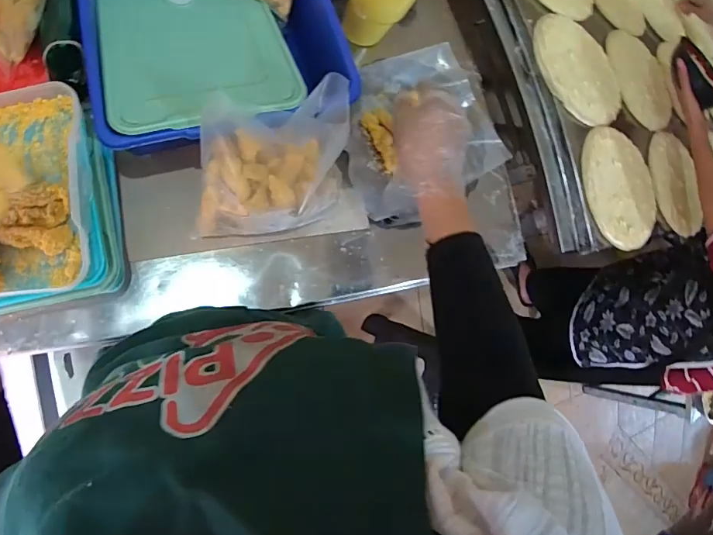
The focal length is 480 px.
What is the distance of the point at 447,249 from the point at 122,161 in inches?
16.27

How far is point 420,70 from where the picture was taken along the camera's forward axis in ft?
2.092

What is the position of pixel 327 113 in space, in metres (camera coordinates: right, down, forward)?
(-0.024, -0.155, 0.464)

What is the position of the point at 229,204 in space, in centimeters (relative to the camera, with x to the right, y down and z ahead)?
(-14.1, -7.1, 51.9)

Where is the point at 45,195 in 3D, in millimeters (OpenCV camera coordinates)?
(-292, -72, 380)

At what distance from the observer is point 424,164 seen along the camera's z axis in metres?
0.466

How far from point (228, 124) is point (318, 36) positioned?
19.8 cm

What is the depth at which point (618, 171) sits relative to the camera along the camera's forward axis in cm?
72.0

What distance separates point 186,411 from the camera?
0.713 ft

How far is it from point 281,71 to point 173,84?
125 millimetres

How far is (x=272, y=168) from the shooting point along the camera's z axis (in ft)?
1.728

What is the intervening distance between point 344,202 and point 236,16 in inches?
11.03

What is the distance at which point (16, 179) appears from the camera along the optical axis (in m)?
0.286

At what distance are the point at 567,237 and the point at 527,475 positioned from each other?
557mm

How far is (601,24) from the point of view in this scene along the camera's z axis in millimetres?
763

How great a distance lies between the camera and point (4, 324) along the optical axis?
47.5 cm

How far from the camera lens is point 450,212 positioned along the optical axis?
0.466 metres
